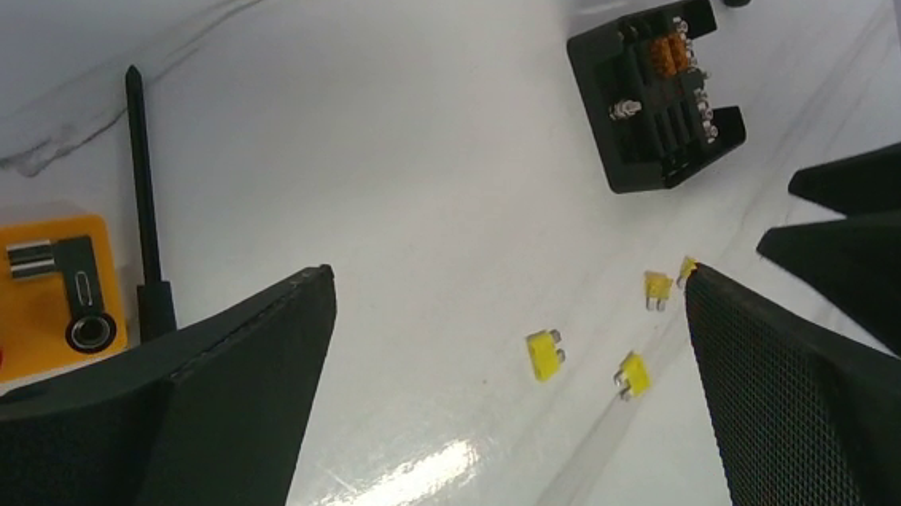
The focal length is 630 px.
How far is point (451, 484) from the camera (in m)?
0.248
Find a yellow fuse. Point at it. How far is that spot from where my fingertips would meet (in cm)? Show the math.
Where the fingertips would meet: at (483, 273), depth ≈ 15.0 cm
Yellow fuse: at (543, 346), depth ≈ 28.5 cm
Forward = object depth - fingertip depth = 28.5 - 15.0 = 13.5 cm
Right of the fingertips ≈ 2.2 cm
Down from the fingertips ≈ 5.0 cm
Straight-line distance = sqrt(forward^2 + right^2 + down^2) = sqrt(13.5^2 + 2.2^2 + 5.0^2) = 14.6 cm
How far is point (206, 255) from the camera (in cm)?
19.8
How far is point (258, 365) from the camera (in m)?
0.107
